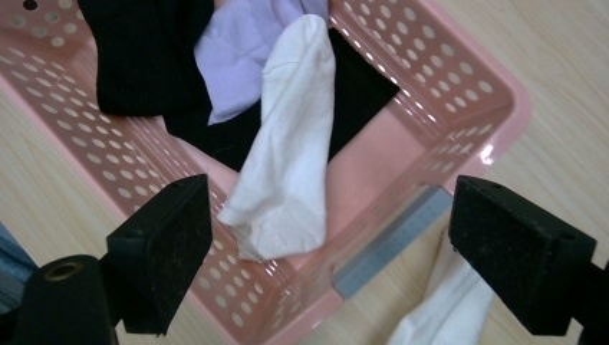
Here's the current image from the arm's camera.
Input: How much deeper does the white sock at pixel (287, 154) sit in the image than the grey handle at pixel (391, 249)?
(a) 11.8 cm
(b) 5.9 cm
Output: (b)
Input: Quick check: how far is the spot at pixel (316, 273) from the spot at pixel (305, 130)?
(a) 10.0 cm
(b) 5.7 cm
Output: (a)
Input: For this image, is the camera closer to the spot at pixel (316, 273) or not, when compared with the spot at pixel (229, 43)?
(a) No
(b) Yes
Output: (b)
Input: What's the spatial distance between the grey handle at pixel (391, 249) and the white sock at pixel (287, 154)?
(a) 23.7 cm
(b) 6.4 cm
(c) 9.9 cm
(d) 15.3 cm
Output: (c)
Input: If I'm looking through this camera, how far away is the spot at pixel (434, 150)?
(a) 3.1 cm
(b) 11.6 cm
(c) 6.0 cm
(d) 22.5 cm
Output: (d)
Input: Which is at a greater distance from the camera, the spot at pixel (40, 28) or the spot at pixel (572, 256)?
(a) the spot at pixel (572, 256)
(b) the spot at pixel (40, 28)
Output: (b)
